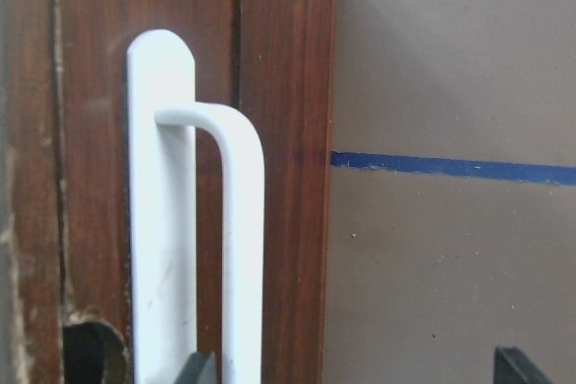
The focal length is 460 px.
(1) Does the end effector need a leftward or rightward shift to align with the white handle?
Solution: Hmm, left.
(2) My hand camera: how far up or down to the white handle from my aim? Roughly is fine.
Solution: Should be 8 cm up.
